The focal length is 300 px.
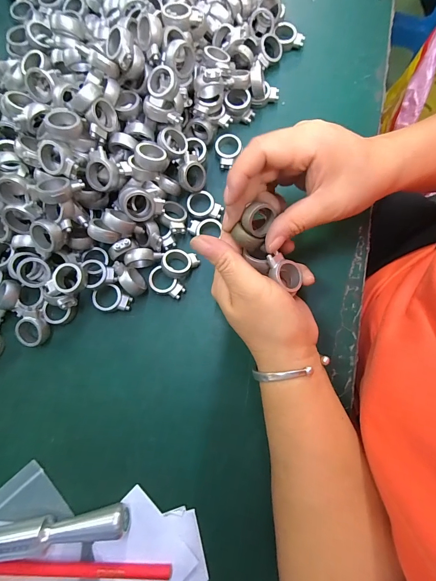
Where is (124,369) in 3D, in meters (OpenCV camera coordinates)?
(-0.082, 0.069, 0.271)

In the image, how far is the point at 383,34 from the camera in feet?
1.024

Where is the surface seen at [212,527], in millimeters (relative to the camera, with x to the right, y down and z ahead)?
(-4, 191, 248)

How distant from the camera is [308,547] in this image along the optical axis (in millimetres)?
183

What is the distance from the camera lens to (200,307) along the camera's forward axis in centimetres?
27.7

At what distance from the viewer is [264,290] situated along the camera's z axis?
19.7 cm

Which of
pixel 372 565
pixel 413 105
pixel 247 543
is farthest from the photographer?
pixel 413 105

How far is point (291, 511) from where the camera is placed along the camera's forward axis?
19.5 cm

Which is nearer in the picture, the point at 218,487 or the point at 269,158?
the point at 269,158

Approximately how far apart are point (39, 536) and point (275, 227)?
0.948 feet

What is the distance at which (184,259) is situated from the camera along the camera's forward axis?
0.279 m

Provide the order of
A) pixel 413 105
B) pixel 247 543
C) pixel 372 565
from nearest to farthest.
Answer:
pixel 372 565 → pixel 247 543 → pixel 413 105

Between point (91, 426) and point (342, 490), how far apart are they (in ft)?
0.657

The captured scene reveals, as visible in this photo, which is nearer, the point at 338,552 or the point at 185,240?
the point at 338,552

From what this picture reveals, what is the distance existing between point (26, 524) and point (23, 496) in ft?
0.069

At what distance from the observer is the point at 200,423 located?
0.859ft

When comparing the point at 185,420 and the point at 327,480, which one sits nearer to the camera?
the point at 327,480

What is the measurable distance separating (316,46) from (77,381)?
411 millimetres

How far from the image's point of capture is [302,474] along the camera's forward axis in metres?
0.194

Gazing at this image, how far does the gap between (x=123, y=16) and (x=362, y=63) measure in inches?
9.41

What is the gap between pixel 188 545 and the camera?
0.801 feet

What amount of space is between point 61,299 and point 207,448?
176 millimetres

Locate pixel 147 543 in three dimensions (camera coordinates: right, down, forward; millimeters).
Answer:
(-54, 197, 243)
